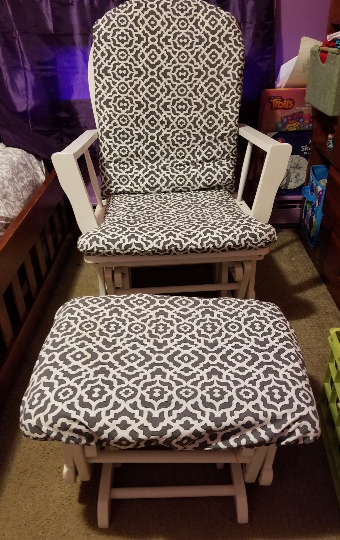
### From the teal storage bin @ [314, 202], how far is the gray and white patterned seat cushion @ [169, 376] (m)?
1.00

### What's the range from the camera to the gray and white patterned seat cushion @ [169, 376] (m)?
1.07

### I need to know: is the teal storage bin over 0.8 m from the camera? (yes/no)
yes

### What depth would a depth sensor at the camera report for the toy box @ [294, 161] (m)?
1.95

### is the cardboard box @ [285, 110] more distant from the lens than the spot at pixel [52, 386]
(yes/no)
yes

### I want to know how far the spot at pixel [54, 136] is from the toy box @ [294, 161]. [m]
0.86

